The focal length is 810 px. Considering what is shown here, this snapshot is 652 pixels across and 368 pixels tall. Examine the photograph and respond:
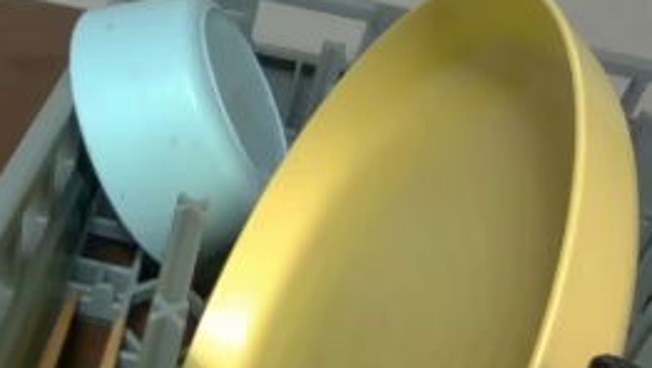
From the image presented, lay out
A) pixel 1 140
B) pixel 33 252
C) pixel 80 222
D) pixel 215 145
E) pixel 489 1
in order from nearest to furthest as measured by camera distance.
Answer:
pixel 489 1 → pixel 33 252 → pixel 215 145 → pixel 80 222 → pixel 1 140

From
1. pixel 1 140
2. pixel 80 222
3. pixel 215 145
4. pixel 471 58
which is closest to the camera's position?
pixel 471 58

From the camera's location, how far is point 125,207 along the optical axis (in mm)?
287

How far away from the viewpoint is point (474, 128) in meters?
0.217

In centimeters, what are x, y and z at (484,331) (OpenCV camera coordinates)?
(3.2, 3.2, 18.6)

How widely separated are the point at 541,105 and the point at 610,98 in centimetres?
3.9

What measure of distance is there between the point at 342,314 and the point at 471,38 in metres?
0.085

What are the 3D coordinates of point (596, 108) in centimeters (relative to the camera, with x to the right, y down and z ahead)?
(4.3, -1.3, 14.3)

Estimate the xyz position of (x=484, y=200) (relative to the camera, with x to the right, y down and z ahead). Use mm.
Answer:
(36, 4, 204)

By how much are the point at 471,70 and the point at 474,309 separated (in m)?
0.066

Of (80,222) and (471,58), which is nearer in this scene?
(471,58)

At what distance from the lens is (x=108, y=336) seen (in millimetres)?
322

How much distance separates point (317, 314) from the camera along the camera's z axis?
25.4 centimetres

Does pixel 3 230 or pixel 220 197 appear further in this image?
pixel 220 197

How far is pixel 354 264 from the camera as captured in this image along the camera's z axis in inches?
9.77

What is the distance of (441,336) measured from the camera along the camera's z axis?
0.654 feet

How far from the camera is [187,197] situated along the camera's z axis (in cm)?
27.6

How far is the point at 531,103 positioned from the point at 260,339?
0.400ft

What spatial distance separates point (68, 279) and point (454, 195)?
0.589ft

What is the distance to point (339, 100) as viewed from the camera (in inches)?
10.32

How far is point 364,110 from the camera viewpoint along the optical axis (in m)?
0.258

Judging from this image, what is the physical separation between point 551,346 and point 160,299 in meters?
0.133

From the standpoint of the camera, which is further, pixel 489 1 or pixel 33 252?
pixel 33 252
